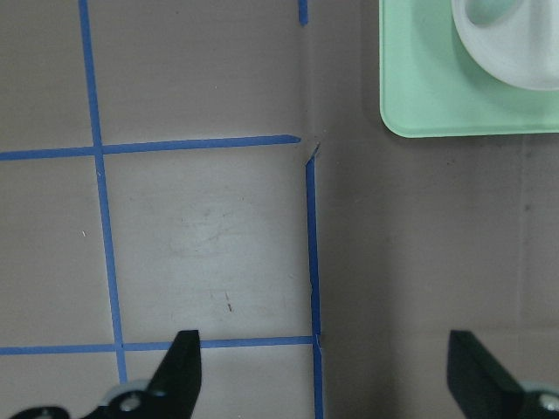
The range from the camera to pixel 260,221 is 476 mm.
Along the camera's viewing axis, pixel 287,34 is 447 mm out.
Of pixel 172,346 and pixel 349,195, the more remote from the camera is pixel 349,195.
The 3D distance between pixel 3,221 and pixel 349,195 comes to 409 mm.
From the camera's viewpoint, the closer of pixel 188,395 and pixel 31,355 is pixel 188,395.
